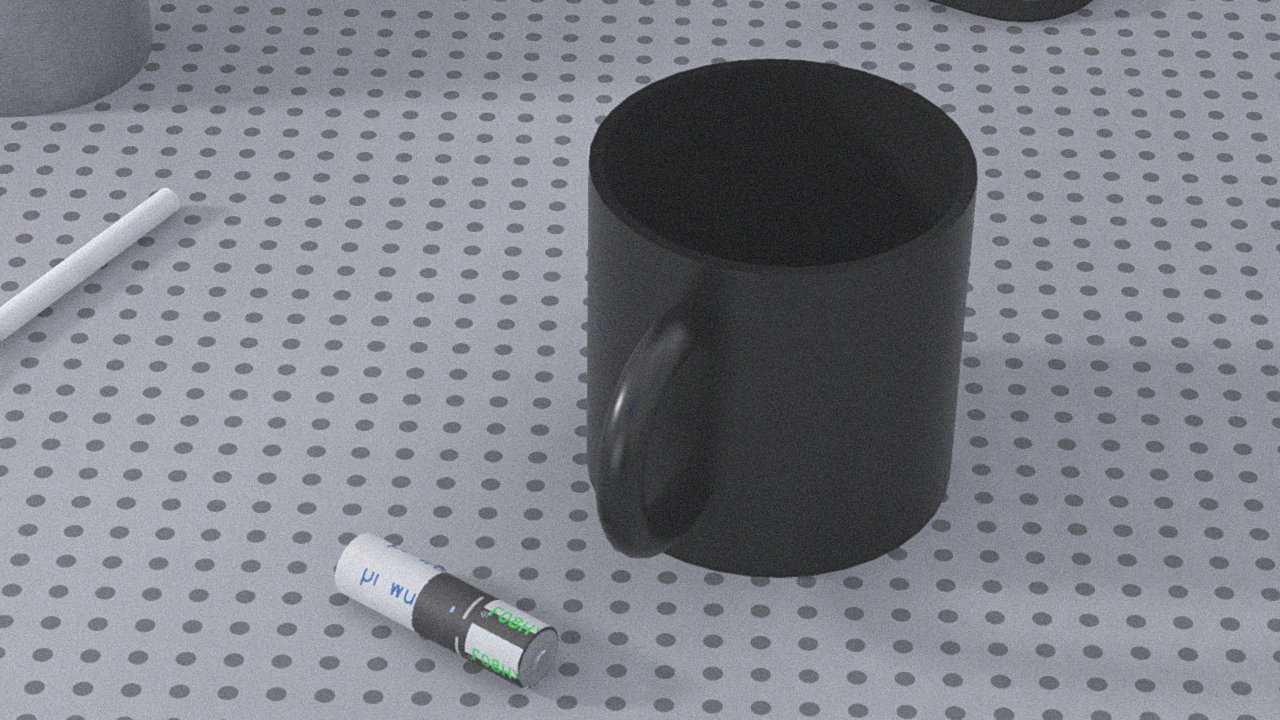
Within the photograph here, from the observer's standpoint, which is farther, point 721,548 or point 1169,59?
point 1169,59

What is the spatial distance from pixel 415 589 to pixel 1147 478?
172 millimetres

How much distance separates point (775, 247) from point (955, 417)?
61 mm

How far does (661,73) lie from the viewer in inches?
34.64

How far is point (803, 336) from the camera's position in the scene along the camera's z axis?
2.222 ft

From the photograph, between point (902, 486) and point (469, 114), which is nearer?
point (902, 486)

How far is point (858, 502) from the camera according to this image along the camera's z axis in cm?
70.9

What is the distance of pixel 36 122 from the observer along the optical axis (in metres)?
0.856

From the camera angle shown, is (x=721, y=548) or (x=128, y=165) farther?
(x=128, y=165)

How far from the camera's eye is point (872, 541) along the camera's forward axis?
718 mm

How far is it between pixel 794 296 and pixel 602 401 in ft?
0.216

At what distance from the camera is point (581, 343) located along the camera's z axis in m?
0.783

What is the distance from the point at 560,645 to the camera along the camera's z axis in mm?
698

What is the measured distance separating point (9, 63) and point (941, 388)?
0.914ft

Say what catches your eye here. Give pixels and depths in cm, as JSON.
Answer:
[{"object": "mug", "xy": [774, 357], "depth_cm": 68.0}]

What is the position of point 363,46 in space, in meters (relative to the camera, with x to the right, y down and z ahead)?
(-0.075, -0.085, 0.888)

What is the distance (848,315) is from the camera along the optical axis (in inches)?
26.62

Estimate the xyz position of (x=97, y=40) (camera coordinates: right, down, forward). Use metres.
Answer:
(-0.141, -0.083, 0.856)
